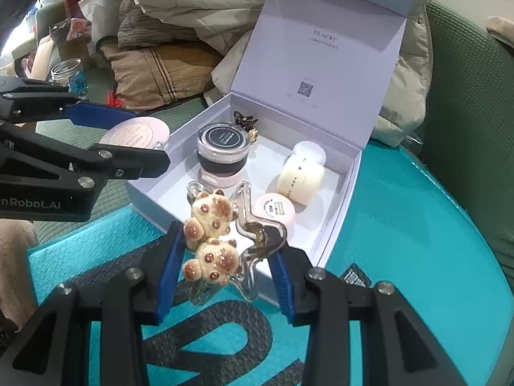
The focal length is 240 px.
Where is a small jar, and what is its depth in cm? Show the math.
Location: (222, 142)
Edges: (197, 148), (249, 148)
Apparent size = 249 − 197 = 52 px
Actual size ≈ 6.2 cm
Distance = focal length × actual size ÷ apparent size = 240 × 6.2 ÷ 52 = 28.6 cm
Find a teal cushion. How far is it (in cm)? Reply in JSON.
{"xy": [405, 232], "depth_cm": 26.3}
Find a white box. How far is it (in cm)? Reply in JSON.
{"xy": [328, 32], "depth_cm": 28.2}
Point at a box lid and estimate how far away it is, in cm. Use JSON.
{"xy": [322, 54], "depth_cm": 29.3}
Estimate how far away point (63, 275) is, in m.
0.21
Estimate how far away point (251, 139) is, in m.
0.35
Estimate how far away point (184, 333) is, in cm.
18.8
